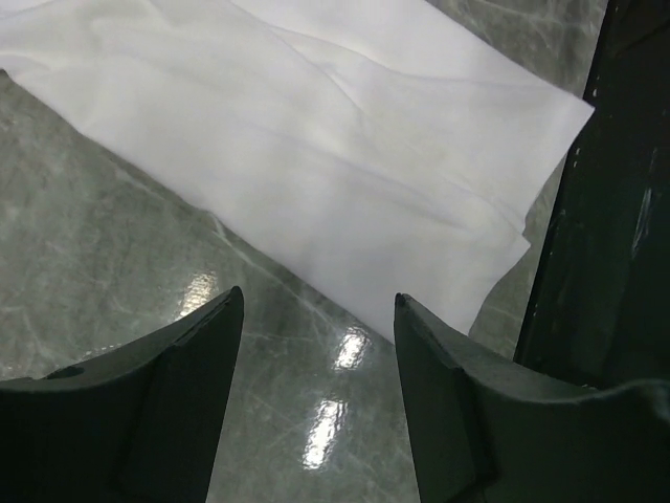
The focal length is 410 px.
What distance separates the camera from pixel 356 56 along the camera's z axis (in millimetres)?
289

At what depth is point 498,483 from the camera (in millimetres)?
63

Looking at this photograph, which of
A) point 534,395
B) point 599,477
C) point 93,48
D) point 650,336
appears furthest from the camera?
point 650,336

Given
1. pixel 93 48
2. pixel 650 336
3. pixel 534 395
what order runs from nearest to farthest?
1. pixel 534 395
2. pixel 93 48
3. pixel 650 336

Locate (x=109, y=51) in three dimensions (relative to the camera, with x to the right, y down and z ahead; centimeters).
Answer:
(-14.4, -13.0, 26.1)

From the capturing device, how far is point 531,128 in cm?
31.1

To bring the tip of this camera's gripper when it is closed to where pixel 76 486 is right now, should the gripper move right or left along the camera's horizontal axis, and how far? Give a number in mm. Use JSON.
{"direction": "left", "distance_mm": 33}

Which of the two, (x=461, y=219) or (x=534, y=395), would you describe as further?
(x=461, y=219)

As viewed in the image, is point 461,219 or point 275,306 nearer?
point 275,306

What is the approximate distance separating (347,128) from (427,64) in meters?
0.080

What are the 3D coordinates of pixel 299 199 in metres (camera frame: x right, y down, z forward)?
(-0.022, -0.036, 0.273)

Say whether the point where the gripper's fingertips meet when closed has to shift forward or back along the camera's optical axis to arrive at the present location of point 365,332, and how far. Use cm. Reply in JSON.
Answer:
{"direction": "forward", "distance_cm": 12.3}

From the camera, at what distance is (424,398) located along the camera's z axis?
0.339 feet

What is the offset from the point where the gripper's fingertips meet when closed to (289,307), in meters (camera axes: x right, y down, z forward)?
(-0.023, 0.017, 0.116)

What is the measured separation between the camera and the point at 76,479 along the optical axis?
61mm

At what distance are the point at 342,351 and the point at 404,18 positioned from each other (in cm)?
24.3

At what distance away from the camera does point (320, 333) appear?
0.876 feet

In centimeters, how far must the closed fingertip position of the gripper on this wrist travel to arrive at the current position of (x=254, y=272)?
12.3

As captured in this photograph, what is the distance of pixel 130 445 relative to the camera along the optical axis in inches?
2.79

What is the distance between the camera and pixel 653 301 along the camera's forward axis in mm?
306

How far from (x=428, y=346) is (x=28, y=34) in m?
0.308

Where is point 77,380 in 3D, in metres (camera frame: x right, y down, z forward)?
(-0.044, 0.022, 0.069)

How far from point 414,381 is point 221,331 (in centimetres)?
5.9

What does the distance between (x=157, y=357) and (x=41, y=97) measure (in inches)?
9.82

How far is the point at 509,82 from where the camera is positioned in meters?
0.310

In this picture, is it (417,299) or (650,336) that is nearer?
(417,299)

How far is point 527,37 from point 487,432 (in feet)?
1.143
